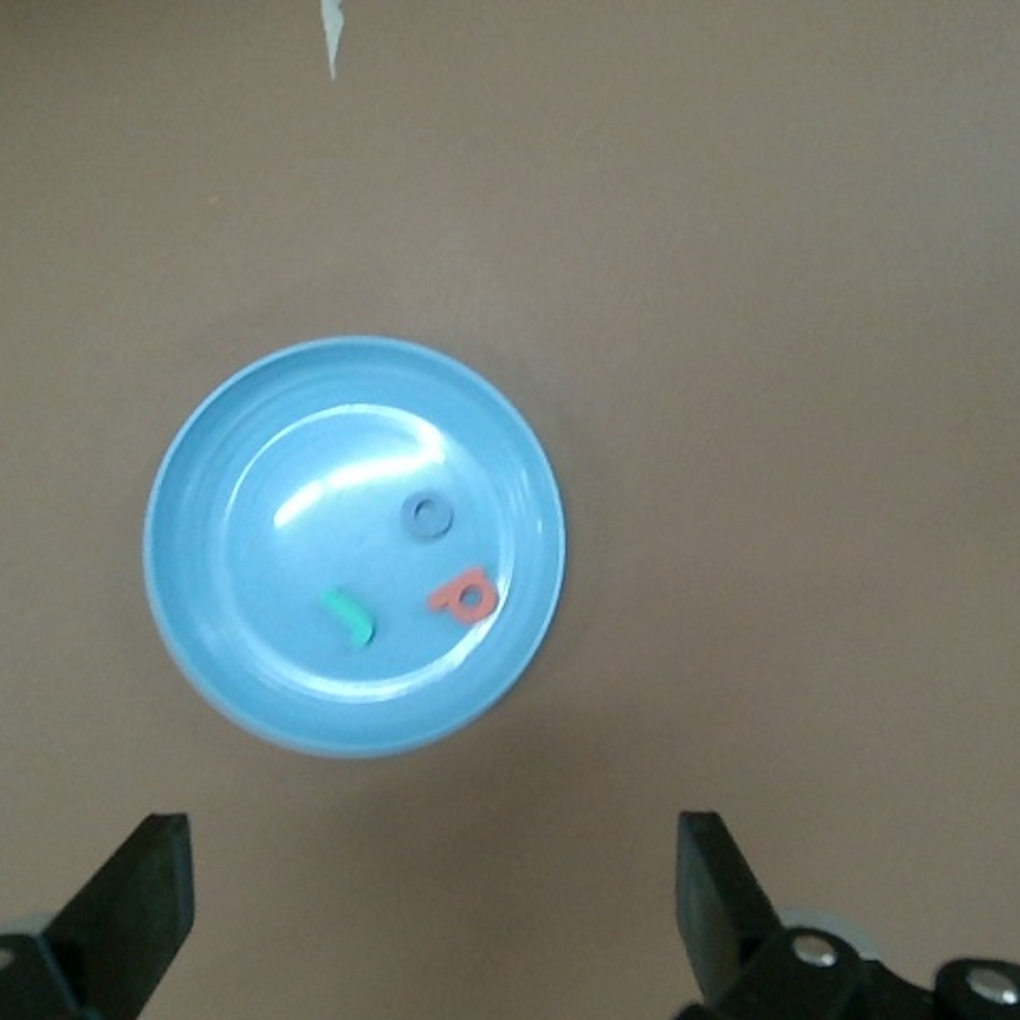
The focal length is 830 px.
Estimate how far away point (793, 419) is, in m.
0.431
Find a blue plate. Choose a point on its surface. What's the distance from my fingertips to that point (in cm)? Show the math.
Where the fingertips would meet: pixel (437, 830), depth ≈ 16.4 cm
Blue plate: pixel (351, 547), depth ≈ 41.1 cm
Forward = object depth − fingertip depth = 41.1 − 16.4 = 24.7 cm
Right of the fingertips ≈ -5.8 cm
Down from the fingertips ≈ -4.8 cm
Distance = √(forward² + right² + down²) = √(24.7² + (-5.8)² + (-4.8)²) = 25.8 cm
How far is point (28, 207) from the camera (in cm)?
41.2
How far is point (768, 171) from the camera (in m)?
0.434
